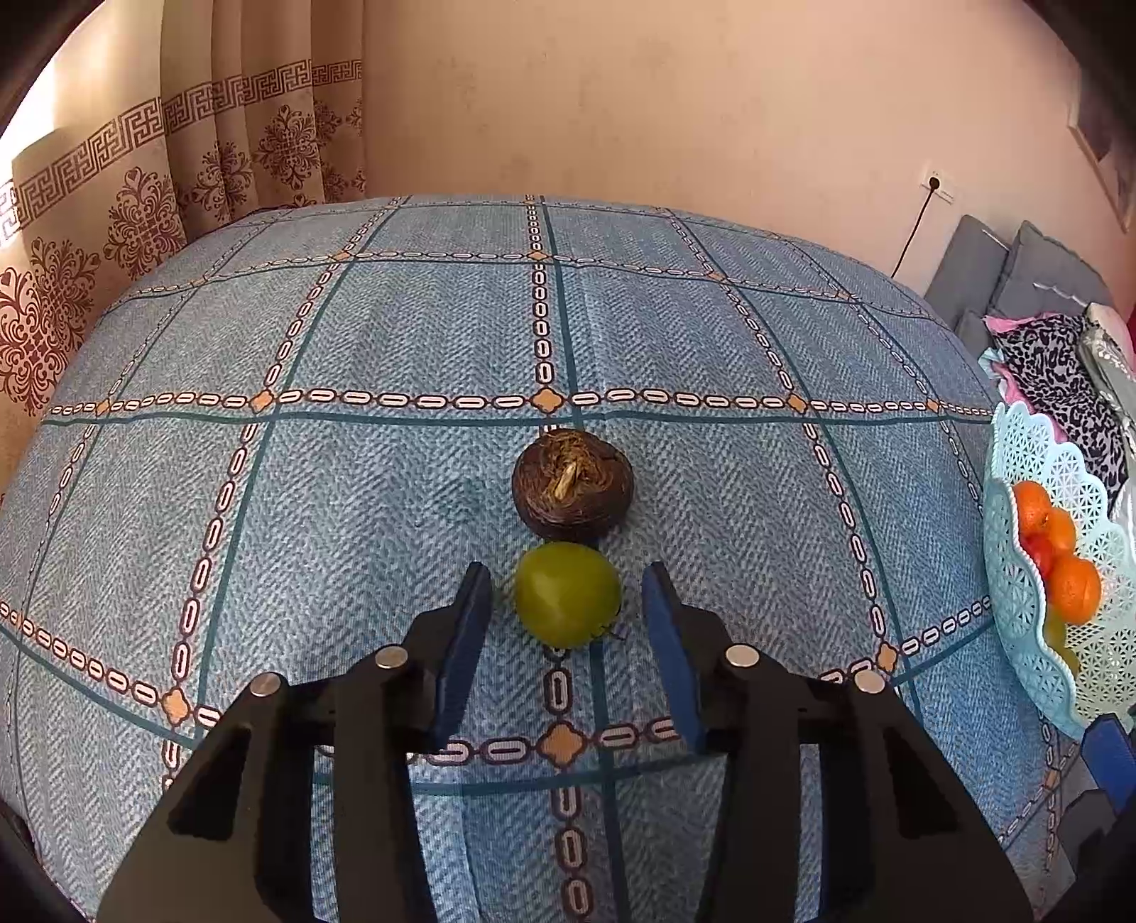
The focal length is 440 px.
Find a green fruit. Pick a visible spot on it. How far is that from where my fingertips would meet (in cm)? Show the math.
Where the fingertips would meet: pixel (562, 580), depth ≈ 13.1 cm
Green fruit: pixel (566, 593), depth ≈ 10.8 cm
Forward = object depth - fingertip depth = 10.8 - 13.1 = -2.3 cm
Right of the fingertips ≈ 0.1 cm
Down from the fingertips ≈ -0.3 cm
Total distance = sqrt(forward^2 + right^2 + down^2) = sqrt((-2.3)^2 + 0.1^2 + (-0.3)^2) = 2.3 cm
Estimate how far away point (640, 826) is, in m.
0.089
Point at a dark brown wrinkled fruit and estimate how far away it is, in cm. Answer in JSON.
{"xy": [572, 485], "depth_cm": 13.1}
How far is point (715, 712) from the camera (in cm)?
6.6
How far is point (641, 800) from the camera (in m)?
0.094
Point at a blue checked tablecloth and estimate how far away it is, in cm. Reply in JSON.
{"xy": [356, 320], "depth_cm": 19.0}
